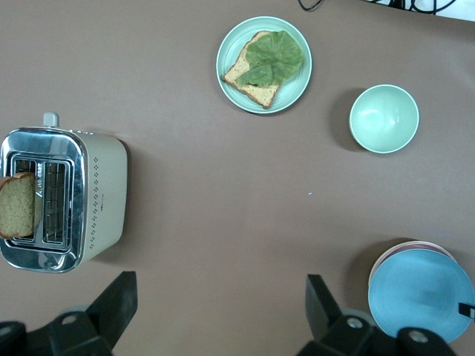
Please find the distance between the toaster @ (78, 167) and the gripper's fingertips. 41.6 cm.
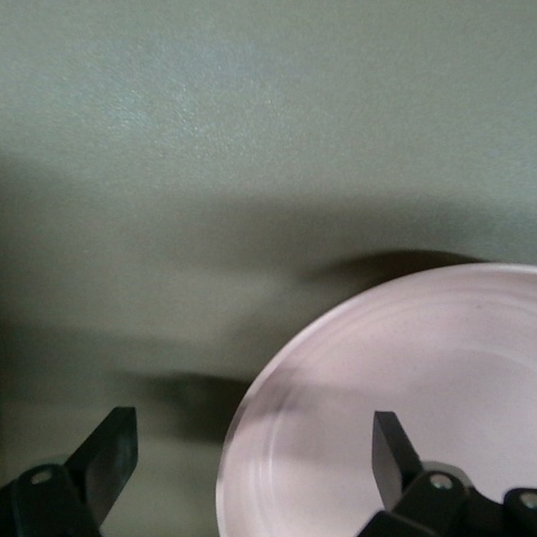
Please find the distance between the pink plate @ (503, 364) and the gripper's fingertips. 10.7 cm.
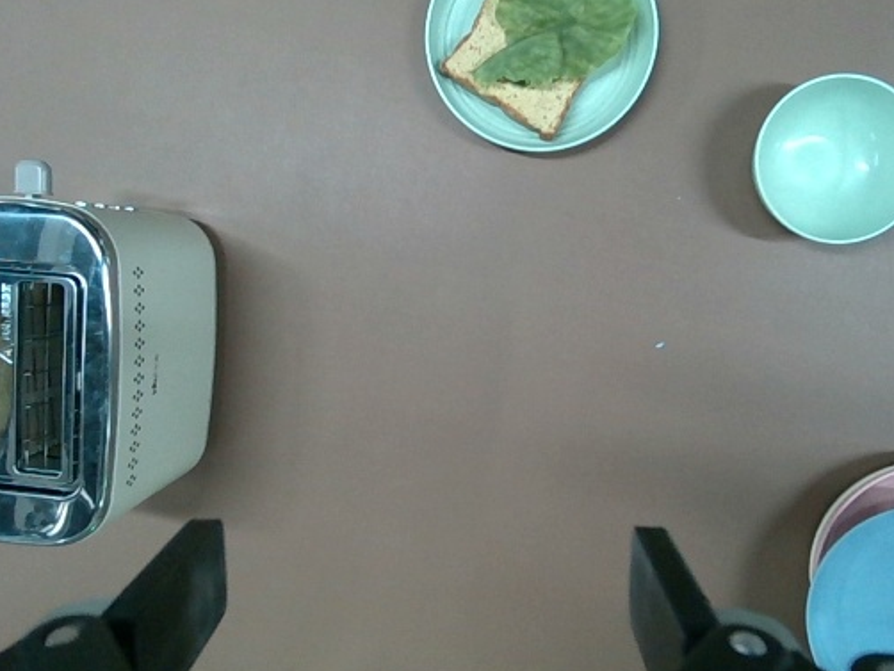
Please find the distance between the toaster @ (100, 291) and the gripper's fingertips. 40.6 cm.
